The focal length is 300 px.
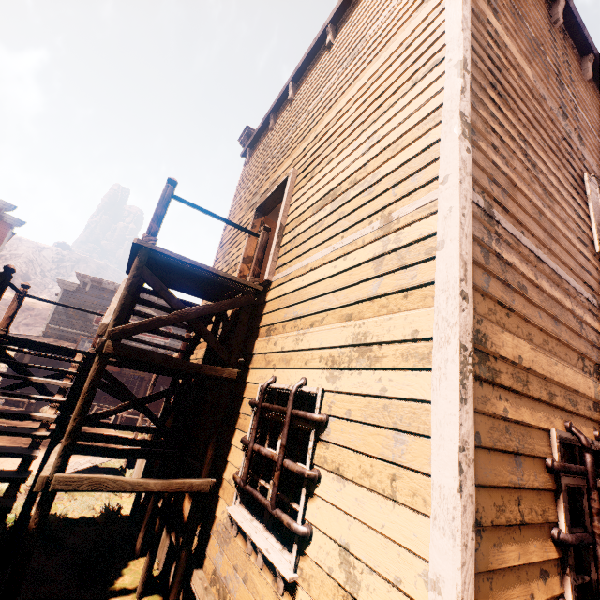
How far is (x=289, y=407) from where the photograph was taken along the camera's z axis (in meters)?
3.06

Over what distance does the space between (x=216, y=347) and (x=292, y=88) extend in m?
7.25

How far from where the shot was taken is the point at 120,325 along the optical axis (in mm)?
3779

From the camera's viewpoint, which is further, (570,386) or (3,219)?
(3,219)

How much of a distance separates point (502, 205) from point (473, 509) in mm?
2469

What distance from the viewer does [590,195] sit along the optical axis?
445 cm

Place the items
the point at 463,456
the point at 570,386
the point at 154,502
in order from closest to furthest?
the point at 463,456
the point at 570,386
the point at 154,502

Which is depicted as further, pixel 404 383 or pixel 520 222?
pixel 520 222

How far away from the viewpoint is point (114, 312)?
3777 mm

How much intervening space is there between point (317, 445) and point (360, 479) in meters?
0.60

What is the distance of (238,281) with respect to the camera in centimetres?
469

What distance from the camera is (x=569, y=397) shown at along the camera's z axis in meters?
2.79

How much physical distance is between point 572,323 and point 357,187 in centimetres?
276

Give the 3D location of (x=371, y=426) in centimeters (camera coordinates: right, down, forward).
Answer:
(55, 97, 232)

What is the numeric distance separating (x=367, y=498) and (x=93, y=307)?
24.0 m

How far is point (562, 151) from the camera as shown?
4250 millimetres

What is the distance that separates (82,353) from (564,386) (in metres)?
7.10

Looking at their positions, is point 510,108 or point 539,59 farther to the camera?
point 539,59

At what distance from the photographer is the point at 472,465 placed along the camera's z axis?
1767 millimetres

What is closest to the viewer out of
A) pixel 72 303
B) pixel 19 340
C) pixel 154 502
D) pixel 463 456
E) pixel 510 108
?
pixel 463 456

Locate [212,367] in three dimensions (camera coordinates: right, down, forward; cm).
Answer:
(-124, 95, 424)

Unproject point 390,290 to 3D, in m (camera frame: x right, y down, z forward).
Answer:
(0.79, -0.09, 2.61)

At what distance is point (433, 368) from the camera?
6.57ft
